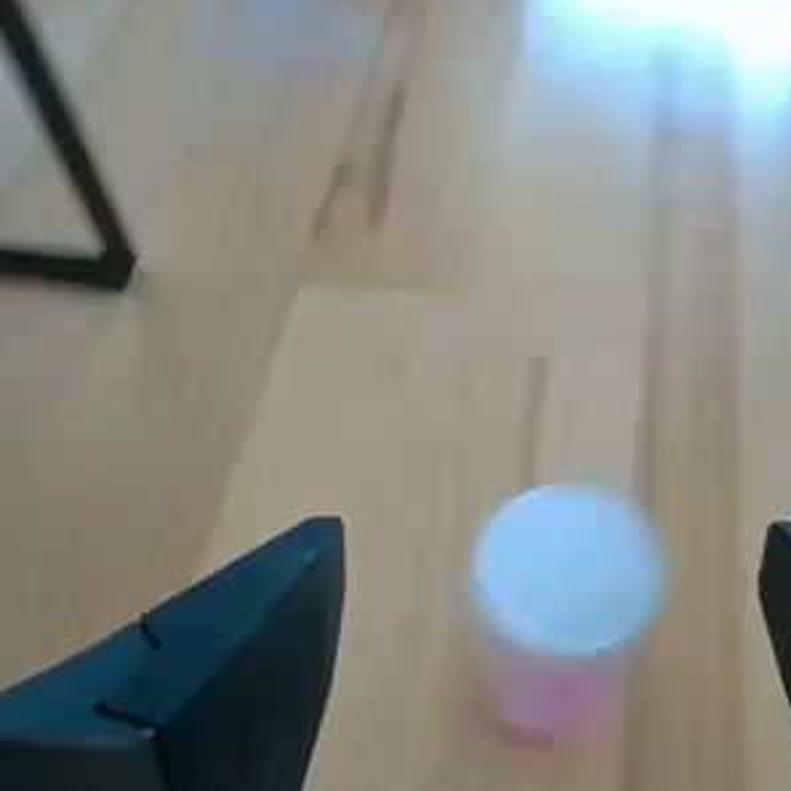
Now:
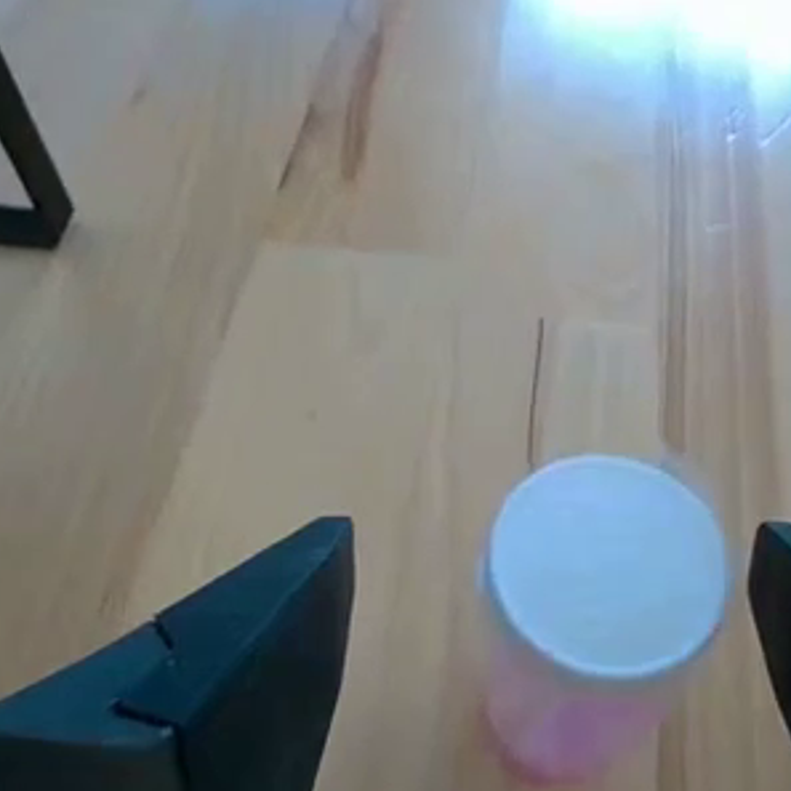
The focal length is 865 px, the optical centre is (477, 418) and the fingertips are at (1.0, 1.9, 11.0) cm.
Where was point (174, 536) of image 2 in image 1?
[228, 543]
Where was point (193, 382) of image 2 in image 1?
[241, 411]
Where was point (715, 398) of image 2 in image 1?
[687, 417]
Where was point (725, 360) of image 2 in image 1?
[699, 385]
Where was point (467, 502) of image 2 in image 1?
[471, 508]
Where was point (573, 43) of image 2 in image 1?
[577, 95]
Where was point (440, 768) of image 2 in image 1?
[444, 736]
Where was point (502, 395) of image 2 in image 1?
[504, 417]
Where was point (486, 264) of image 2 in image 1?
[493, 302]
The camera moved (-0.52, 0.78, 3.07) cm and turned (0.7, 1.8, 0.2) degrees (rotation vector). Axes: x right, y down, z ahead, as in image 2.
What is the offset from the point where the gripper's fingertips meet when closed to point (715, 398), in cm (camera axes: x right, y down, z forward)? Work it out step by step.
Match in image 1: (687, 417)
Lens distortion: small
With the camera's turn undone = (687, 417) rotated by (-0.7, -1.8, -0.2) degrees = (658, 427)
Disparity in x = 658 - 715 = -57 px
Pixels from centre = 658 - 477 = 181 px
Depth = (focal length * move right - pixels from centre * move ahead) / disparity = (865 * (-0.52) - 181 * 3.07) / (-57) = (-449.8 - 555.67) / (-57) = -1005.47 / (-57) = 17.6 cm
Right of the camera = (x - centre x) * depth / focal length = (715 - 477) * 17.6 / 865 = 4.8 cm
Down from the camera = (y - centre y) * depth / focal length = (398 - 418) * 17.6 / 865 = -0.4 cm
Offset = (right, down, depth) - fingertips = (4.8, -0.4, 17.6) - (1.0, 1.9, 11.0) = (3.8, -2.3, 6.6) cm
Would closing now pinch that exact spot? no
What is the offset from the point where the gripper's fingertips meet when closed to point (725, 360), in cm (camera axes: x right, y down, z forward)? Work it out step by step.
Match in image 1: (699, 385)
Lens distortion: small
With the camera's turn undone = (699, 385) rotated by (-0.7, -1.8, -0.2) degrees = (670, 395)
Disparity in x = 670 - 725 = -55 px
Pixels from centre = 670 - 477 = 193 px
Depth = (focal length * move right - pixels from centre * move ahead) / disparity = (865 * (-0.52) - 193 * 3.07) / (-55) = (-449.8 - 592.51) / (-55) = -1042.31 / (-55) = 19.0 cm
Right of the camera = (x - centre x) * depth / focal length = (725 - 477) * 19.0 / 865 = 5.4 cm
Down from the camera = (y - centre y) * depth / focal length = (360 - 418) * 19.0 / 865 = -1.3 cm
Offset = (right, down, depth) - fingertips = (5.4, -1.3, 19.0) - (1.0, 1.9, 11.0) = (4.4, -3.2, 8.0) cm
Would closing now pinch that exact spot? no
